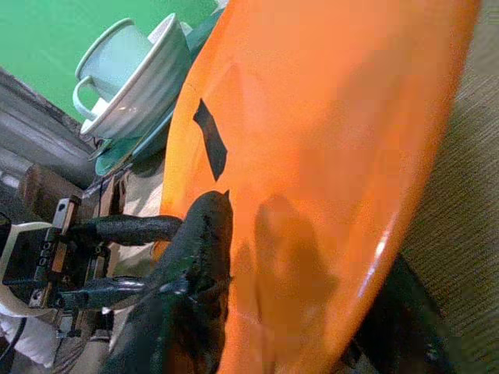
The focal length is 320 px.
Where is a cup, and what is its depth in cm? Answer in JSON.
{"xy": [118, 51], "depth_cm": 30.5}
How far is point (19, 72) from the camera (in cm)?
50.2
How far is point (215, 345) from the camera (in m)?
0.062
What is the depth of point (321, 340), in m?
0.066
